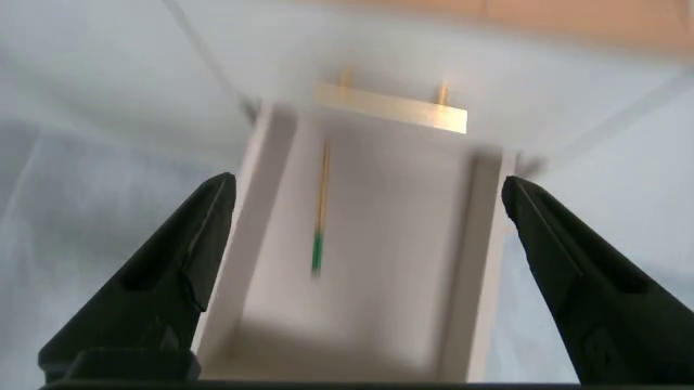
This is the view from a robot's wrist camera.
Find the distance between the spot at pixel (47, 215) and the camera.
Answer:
approximately 39.2 inches
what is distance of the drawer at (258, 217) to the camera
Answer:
approximately 20.3 inches
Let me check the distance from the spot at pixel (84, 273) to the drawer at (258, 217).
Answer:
approximately 29.6 inches
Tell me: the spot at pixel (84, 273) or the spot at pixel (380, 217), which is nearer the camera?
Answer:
the spot at pixel (380, 217)
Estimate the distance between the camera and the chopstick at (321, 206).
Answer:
approximately 22.9 inches
